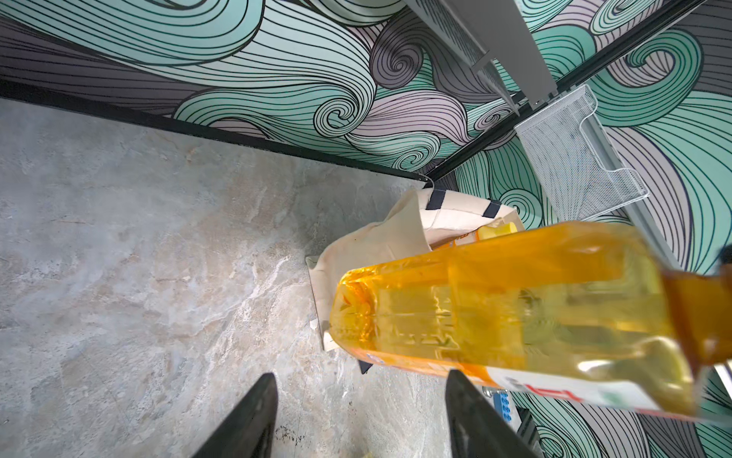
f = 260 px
Question: so is the shopping bag at (x=369, y=245) left of the tool tip or what
Answer: no

Question: how far forward must the claw go to be level with the shopping bag at (x=369, y=245)
I need it in mm.
Answer: about 221 mm

